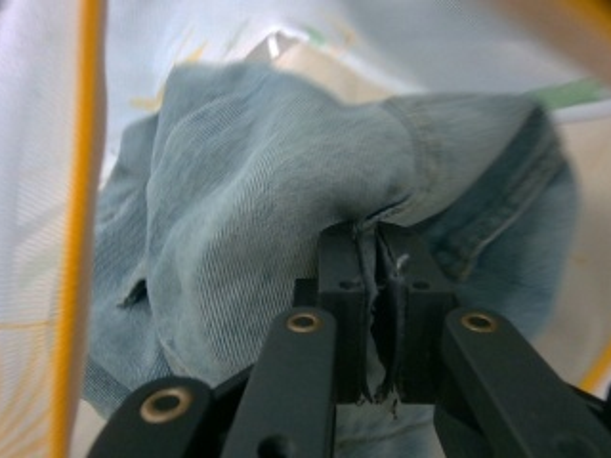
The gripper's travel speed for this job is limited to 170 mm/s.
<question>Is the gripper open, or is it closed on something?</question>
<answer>Closed on the fabric</answer>
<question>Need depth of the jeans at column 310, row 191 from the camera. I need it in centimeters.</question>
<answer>From the viewpoint of this photo, the jeans at column 310, row 191 is 9 cm away.</answer>
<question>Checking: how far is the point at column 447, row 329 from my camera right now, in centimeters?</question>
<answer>The distance between the lens and the point at column 447, row 329 is 7 cm.</answer>
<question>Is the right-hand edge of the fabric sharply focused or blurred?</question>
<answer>Blurred</answer>
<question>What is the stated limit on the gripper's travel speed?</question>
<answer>170 mm/s</answer>
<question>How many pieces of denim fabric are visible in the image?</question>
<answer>One</answer>
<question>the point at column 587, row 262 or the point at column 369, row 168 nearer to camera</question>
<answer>For the point at column 587, row 262 versus the point at column 369, row 168, closer to the camera is the point at column 369, row 168.</answer>
